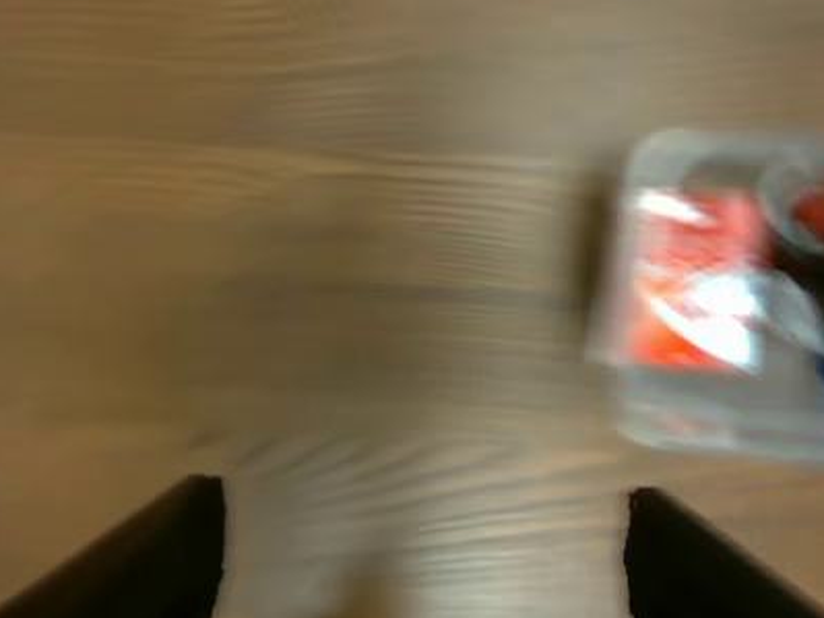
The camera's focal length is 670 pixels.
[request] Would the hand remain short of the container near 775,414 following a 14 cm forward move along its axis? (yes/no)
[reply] yes
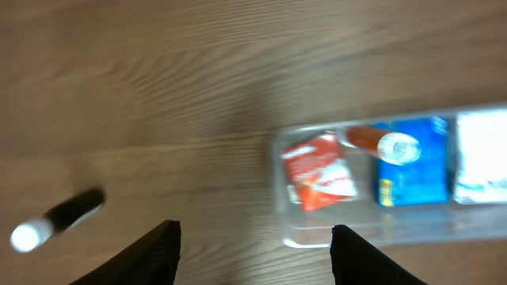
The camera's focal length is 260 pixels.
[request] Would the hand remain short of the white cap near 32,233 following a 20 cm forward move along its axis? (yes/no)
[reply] no
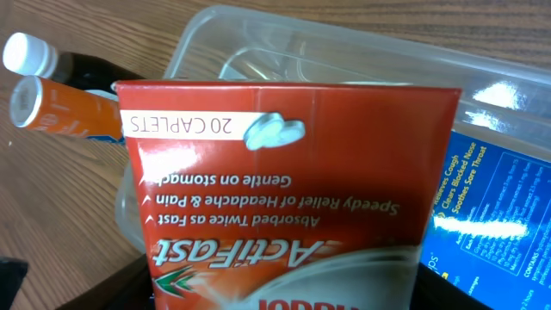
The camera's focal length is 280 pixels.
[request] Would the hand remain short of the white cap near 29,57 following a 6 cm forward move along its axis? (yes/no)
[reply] yes
